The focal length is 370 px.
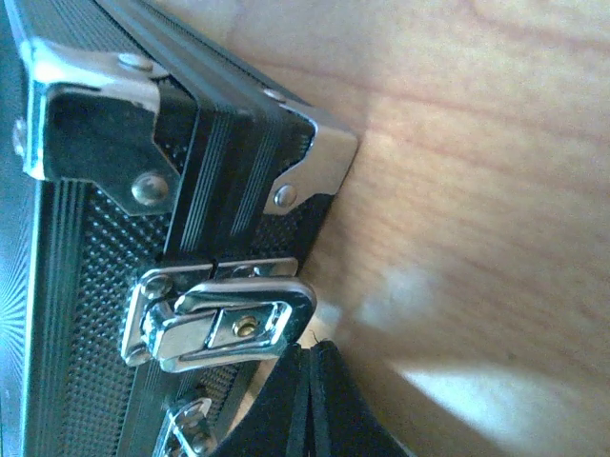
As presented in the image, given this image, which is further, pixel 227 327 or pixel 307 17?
pixel 307 17

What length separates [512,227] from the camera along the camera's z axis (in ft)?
0.213

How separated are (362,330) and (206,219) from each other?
0.046 meters

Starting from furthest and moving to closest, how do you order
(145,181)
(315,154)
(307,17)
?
(307,17) > (315,154) > (145,181)

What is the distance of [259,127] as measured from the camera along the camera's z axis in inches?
2.76

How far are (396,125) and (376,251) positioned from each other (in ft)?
0.095

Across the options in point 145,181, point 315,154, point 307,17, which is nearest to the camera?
point 145,181

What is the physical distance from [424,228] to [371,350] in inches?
1.27

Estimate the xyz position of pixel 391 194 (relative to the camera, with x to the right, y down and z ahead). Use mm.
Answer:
(19, -8, 84)

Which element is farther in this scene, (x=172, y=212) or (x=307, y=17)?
(x=307, y=17)

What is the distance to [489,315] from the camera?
68mm

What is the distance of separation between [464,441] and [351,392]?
0.087 feet

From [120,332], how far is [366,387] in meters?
0.057

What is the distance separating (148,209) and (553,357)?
72 mm

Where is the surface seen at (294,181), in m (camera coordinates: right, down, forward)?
(-0.002, -0.010, 0.082)

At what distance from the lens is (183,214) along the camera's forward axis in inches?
2.75

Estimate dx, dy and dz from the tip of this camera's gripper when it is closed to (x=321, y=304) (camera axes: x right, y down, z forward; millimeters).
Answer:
(3, -13, 7)

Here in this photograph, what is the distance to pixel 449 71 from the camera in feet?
0.242

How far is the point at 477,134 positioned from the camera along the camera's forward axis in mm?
69

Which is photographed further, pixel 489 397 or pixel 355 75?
pixel 355 75

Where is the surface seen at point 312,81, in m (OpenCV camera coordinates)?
(0.002, -0.041, 0.105)

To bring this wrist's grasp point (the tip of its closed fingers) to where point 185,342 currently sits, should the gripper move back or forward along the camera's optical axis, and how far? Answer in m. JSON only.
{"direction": "back", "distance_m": 0.017}

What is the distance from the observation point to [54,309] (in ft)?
0.221

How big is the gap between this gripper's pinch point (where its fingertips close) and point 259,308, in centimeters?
2.1

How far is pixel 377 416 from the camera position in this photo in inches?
3.44

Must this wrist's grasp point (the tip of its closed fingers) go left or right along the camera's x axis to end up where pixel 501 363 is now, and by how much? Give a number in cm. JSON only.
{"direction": "right", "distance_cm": 3.4}

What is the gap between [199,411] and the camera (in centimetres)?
10.3
